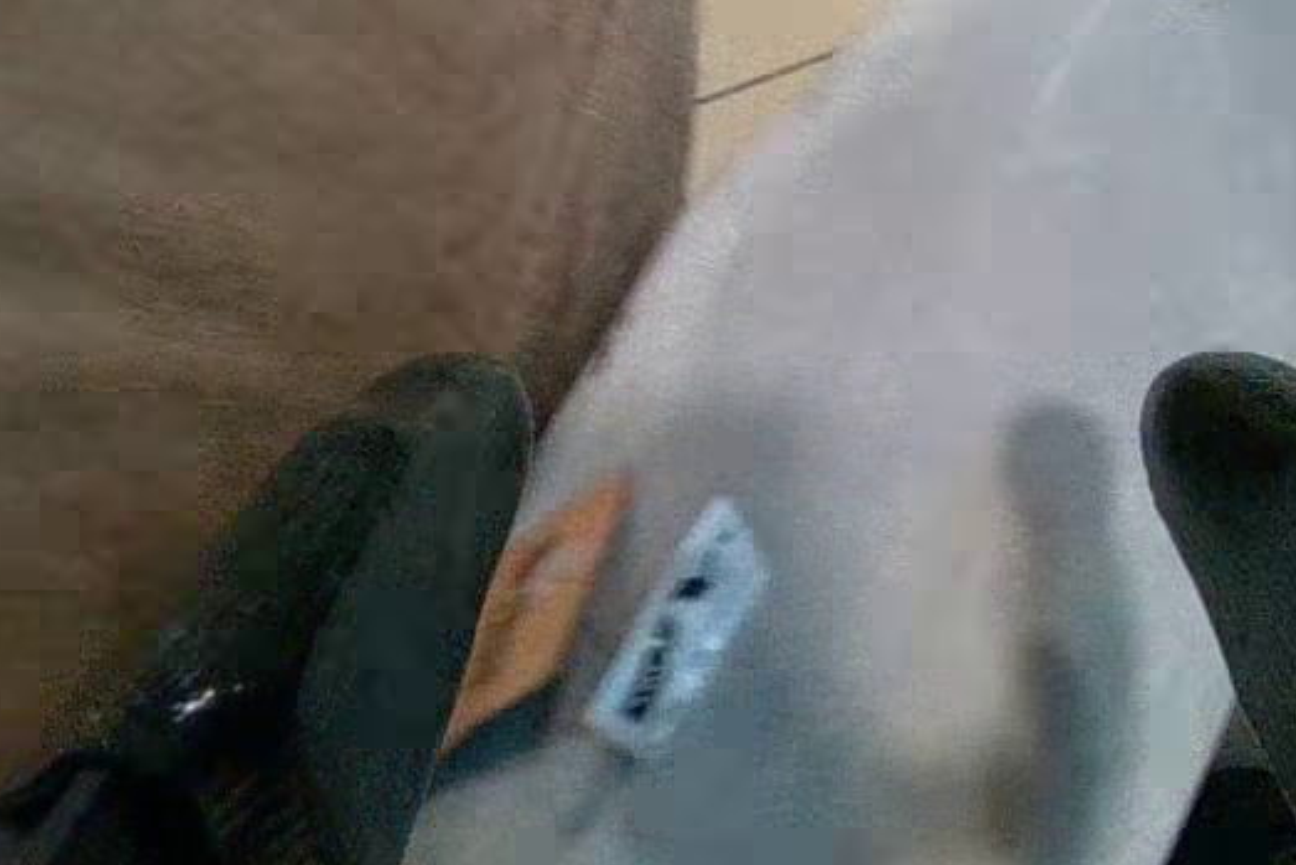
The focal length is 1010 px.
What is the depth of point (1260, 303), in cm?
16.6
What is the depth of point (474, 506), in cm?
8.8
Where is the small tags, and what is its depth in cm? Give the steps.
Position in the image: (645, 620)
Endpoints: (619, 749), (747, 525)
Size in pixels = √((747 − 619)² + (749 − 525)²) = 258 px
True size ≈ 2.8 cm
Distance = focal length × true size ÷ size in pixels = 1010 × 2.8 ÷ 258 = 11.0 cm
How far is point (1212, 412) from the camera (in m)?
0.093
